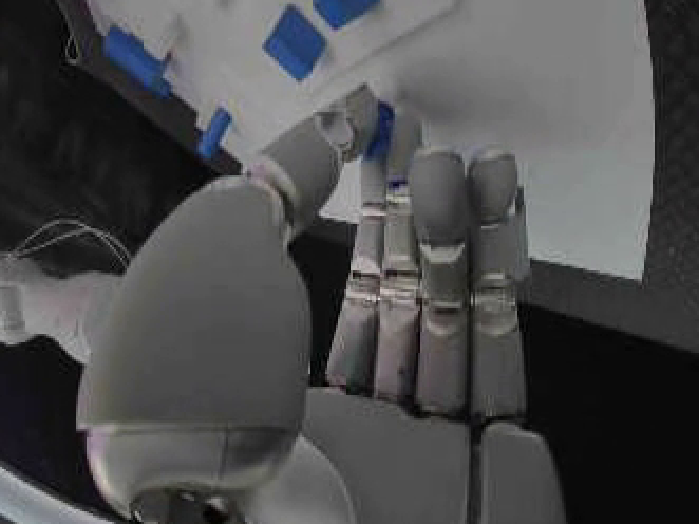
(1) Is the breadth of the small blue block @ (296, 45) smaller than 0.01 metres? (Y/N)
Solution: N
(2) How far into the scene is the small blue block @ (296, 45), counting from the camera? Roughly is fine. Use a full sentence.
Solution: From the lens, the small blue block @ (296, 45) is about 0.11 metres away.
